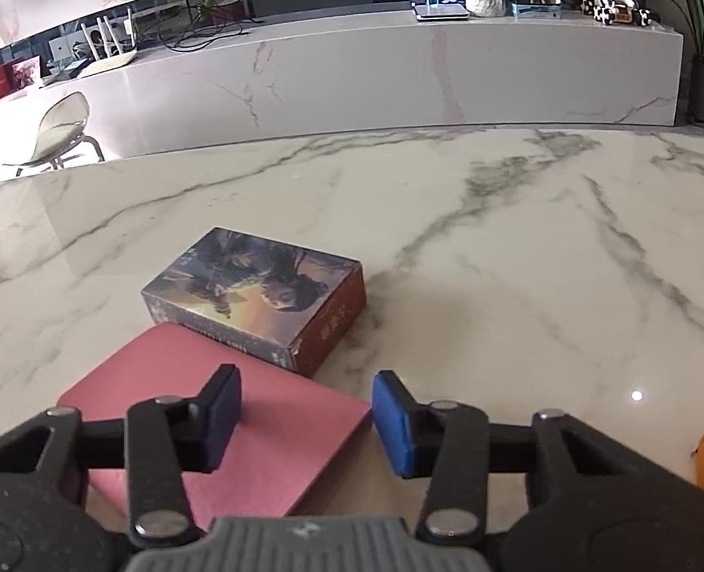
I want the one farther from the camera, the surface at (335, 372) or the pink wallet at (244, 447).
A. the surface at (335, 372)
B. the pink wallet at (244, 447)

A

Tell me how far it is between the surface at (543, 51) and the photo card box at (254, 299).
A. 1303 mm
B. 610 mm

A

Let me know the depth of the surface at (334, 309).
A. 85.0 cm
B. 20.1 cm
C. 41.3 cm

B

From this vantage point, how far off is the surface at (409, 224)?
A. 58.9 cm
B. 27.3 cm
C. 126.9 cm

B

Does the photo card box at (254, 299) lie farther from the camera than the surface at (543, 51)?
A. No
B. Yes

A

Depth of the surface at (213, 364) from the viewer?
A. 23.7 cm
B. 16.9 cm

B

